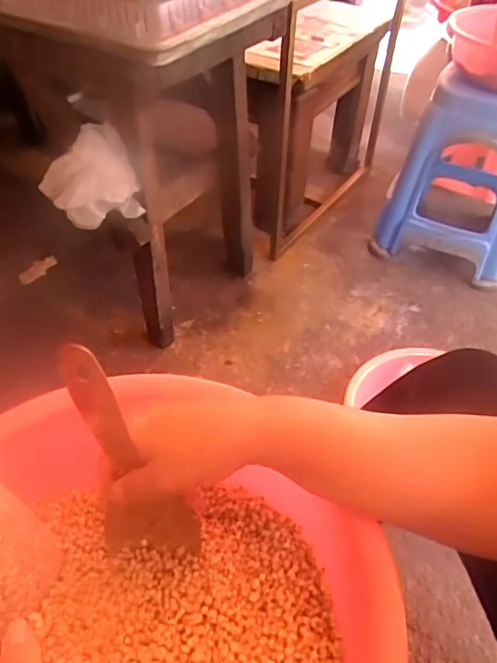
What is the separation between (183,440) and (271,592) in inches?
5.22

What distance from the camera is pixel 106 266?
54.10 inches

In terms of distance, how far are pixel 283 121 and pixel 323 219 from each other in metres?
0.322

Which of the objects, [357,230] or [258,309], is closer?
[258,309]

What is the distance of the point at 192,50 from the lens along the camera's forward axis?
2.387 feet

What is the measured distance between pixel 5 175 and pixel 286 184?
719 millimetres

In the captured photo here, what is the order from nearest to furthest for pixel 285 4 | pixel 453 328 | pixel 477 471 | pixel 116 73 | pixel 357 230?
pixel 477 471 → pixel 116 73 → pixel 285 4 → pixel 453 328 → pixel 357 230

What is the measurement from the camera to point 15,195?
127.1cm

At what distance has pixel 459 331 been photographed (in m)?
1.190

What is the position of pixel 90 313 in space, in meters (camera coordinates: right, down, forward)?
(-0.400, -0.045, 1.303)

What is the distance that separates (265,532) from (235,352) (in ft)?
2.384

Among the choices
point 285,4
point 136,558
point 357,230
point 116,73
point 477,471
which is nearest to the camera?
point 477,471

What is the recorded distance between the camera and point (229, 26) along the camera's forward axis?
736mm

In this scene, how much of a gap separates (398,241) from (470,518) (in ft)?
3.507

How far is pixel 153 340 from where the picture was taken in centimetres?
111.0

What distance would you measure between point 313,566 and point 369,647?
2.92 inches

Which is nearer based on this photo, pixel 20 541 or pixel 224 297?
pixel 20 541

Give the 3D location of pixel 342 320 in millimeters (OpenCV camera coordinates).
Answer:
(217, -26, 1193)

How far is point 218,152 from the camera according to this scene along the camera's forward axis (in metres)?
1.097

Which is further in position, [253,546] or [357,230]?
[357,230]

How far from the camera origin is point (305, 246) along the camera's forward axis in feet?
4.523

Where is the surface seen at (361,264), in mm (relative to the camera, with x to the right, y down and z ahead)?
(296, -177, 1350)

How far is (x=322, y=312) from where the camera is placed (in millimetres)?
1197
